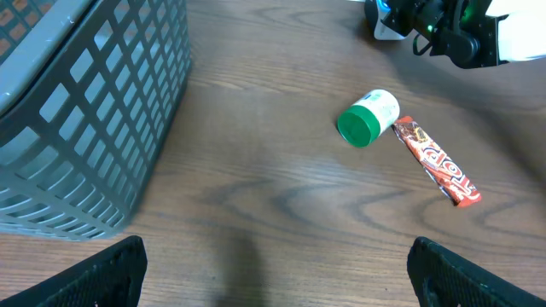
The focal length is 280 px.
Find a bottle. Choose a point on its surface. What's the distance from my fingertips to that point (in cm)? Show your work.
Where the fingertips would meet: pixel (271, 252), depth ≈ 9.5 cm
Bottle: pixel (372, 114), depth ≈ 42.1 cm
Forward = object depth - fingertip depth = 42.1 - 9.5 = 32.6 cm
Right of the fingertips ≈ 15.0 cm
Down from the fingertips ≈ -9.4 cm
Distance = sqrt(forward^2 + right^2 + down^2) = sqrt(32.6^2 + 15.0^2 + (-9.4)^2) = 37.1 cm
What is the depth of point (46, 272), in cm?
33.6
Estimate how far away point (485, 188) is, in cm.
45.1
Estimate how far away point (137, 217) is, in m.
0.38
